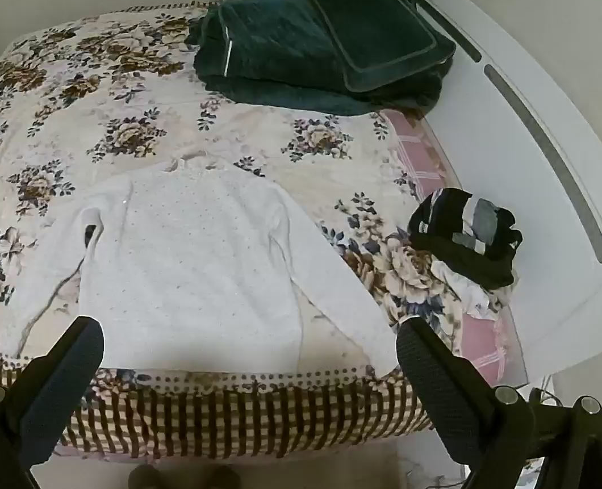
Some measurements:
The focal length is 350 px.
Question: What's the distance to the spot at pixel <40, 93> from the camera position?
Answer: It's roughly 87.1 centimeters from the lens.

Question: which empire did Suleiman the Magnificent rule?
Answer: the Ottoman Empire

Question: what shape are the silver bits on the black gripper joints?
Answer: round

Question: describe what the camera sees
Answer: A white long-sleeved top is spread out on a bed with a floral cover, with a folded dark green blanket at the top, a small bundle of dark and white clothes to the right, and black gripper parts at the lower corners.

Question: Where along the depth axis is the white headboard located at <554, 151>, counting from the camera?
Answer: Somewhere near 67.0 centimeters.

